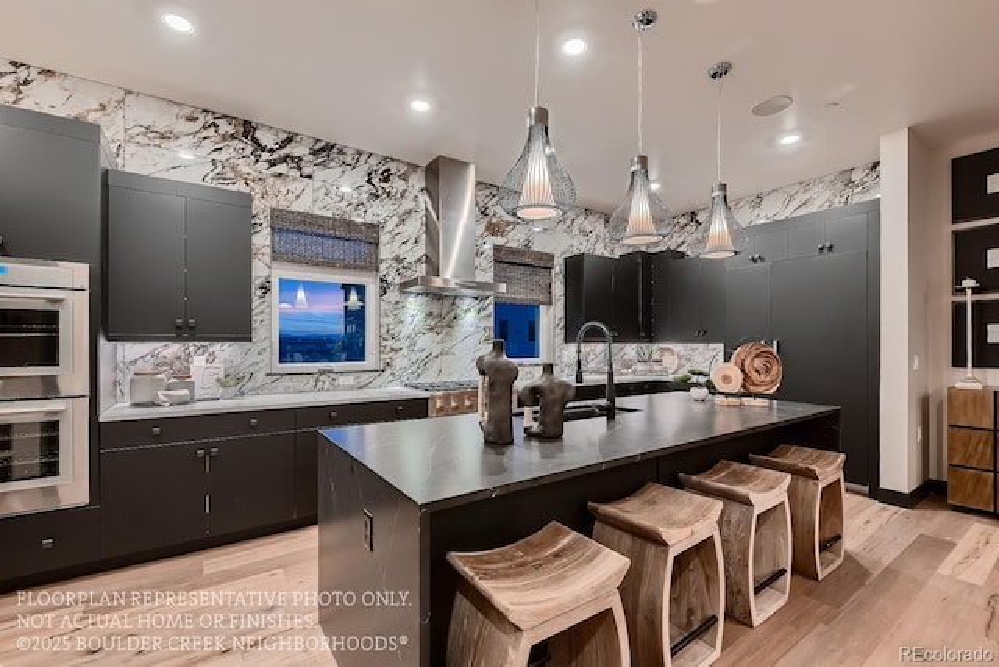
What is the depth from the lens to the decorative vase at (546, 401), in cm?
191.0
